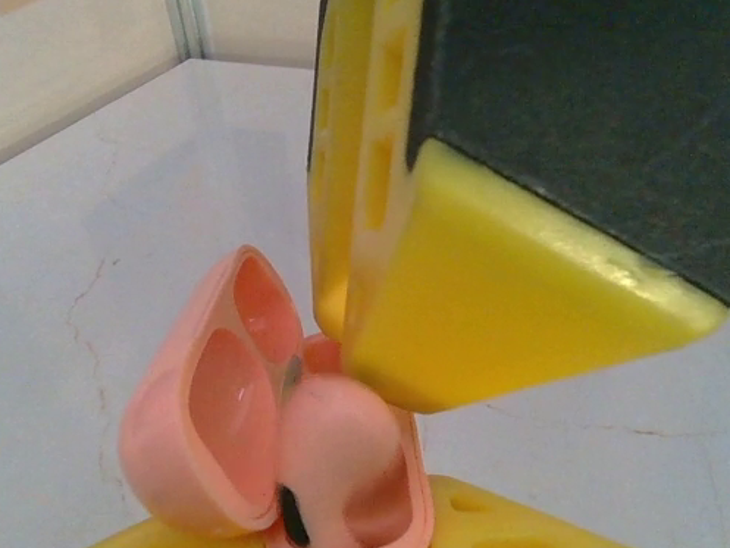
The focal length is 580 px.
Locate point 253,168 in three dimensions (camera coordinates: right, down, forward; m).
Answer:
(-0.102, -0.096, 0.524)

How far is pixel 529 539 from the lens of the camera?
6.9 cm

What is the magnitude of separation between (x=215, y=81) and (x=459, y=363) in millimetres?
709

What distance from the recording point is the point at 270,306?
9.2 centimetres

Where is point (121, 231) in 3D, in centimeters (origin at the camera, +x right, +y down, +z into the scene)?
(-19.3, -3.4, 45.0)

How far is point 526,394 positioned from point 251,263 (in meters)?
0.252

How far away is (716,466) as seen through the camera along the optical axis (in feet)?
0.887

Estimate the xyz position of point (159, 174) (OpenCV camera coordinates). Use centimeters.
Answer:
(-18.8, -9.1, 52.3)

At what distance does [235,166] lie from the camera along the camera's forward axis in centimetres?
52.8

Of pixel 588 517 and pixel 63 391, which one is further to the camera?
pixel 63 391

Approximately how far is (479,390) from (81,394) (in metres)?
0.307

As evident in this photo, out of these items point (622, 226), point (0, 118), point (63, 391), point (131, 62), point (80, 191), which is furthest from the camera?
point (131, 62)

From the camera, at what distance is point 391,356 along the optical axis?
0.224 ft

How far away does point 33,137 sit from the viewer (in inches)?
24.24

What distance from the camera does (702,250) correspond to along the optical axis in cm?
5.4

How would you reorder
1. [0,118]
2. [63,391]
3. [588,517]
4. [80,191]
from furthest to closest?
[0,118]
[80,191]
[63,391]
[588,517]

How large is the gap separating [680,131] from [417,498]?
0.049 metres

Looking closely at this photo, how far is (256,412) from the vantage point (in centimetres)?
7.4

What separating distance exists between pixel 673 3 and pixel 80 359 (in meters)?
0.359

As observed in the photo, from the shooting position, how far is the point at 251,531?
0.208 feet

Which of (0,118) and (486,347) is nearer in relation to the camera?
(486,347)

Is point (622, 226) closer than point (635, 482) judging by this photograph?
Yes
